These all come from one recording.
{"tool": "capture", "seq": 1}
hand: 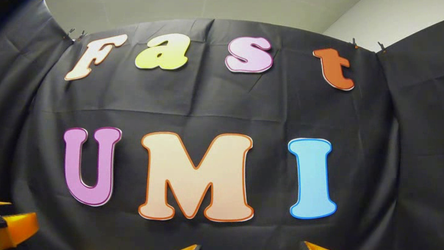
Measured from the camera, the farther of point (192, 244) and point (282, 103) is point (282, 103).
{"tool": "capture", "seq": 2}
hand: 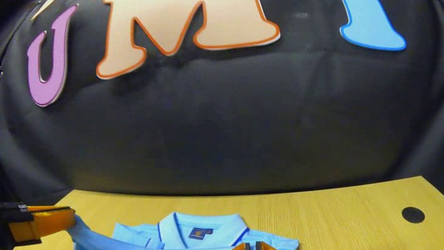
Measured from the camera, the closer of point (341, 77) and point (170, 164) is point (341, 77).
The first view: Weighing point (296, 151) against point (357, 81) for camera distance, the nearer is point (296, 151).
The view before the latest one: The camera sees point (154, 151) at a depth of 57.2 cm.
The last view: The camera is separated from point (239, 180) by 37.1 cm.
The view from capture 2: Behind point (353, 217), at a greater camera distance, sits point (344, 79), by 5.6 cm.
